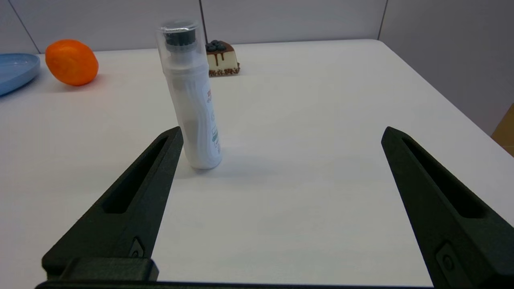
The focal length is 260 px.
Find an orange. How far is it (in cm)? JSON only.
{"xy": [72, 62], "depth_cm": 44.7}
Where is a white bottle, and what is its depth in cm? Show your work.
Position in the image: (192, 96)
Edges: (171, 100), (210, 90)
Span in the image = sqrt((210 - 171)**2 + (100 - 90)**2) = 40 px
True span ~ 3.8 cm
Distance from the camera = focal length * true span / span in the image = 260 * 3.8 / 40 = 24.7 cm
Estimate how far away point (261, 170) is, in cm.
30.4
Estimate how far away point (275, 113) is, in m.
0.390
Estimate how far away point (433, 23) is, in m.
0.562
